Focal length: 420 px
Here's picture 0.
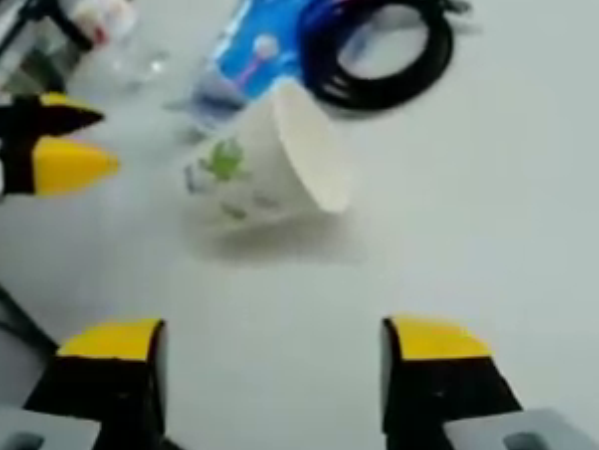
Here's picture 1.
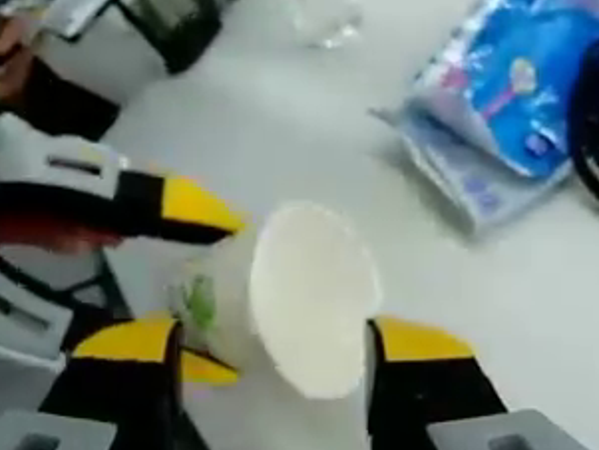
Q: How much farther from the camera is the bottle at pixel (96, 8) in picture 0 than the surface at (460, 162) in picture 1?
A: 12.5 centimeters
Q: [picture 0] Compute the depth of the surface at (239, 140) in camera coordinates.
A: about 19.8 centimeters
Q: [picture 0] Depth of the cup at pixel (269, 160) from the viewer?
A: about 18.9 centimeters
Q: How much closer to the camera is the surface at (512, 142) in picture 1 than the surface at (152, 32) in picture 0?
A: 29.7 centimeters
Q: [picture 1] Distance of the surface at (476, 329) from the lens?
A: about 17.9 centimeters
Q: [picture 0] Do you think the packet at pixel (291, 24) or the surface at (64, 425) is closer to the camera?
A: the surface at (64, 425)
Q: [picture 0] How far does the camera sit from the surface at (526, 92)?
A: about 20.2 centimeters
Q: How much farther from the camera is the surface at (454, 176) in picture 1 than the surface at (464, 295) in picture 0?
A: 2.8 centimeters
